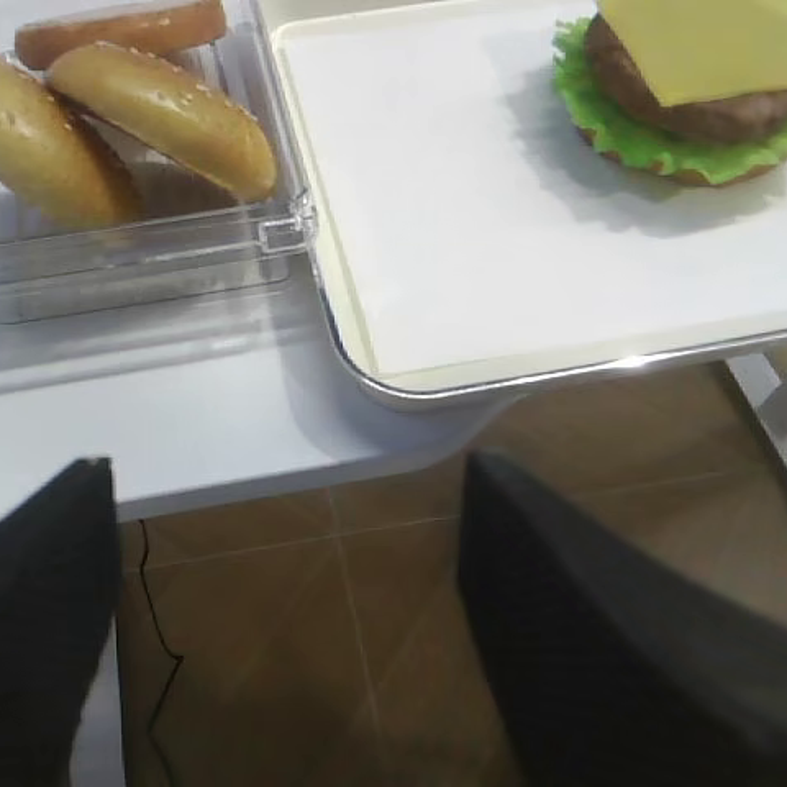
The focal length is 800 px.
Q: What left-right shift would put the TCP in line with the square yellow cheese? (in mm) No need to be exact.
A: right: 155 mm
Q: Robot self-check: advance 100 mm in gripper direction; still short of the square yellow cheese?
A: yes
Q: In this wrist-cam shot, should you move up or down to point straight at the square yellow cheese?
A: up
